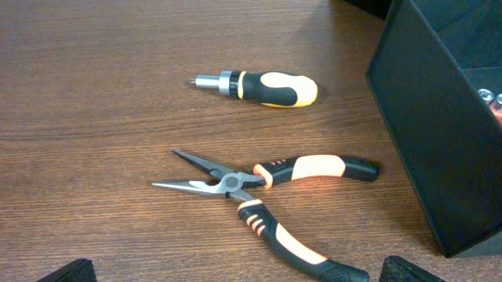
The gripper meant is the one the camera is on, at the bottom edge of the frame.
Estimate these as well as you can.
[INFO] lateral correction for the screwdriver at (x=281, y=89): Right.
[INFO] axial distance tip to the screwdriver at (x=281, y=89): 0.18 meters.
